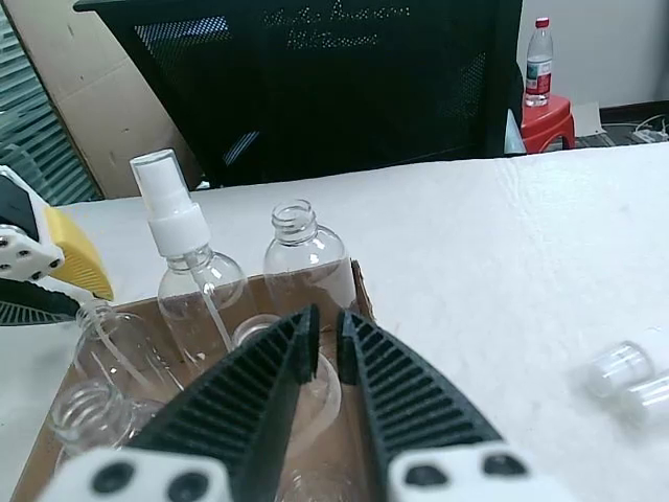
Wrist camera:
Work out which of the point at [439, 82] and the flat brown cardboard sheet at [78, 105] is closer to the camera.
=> point at [439, 82]
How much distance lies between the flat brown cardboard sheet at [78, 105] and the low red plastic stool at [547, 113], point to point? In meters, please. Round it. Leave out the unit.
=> 1.42
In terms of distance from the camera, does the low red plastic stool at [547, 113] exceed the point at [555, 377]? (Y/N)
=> Y
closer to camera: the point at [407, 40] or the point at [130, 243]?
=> point at [130, 243]
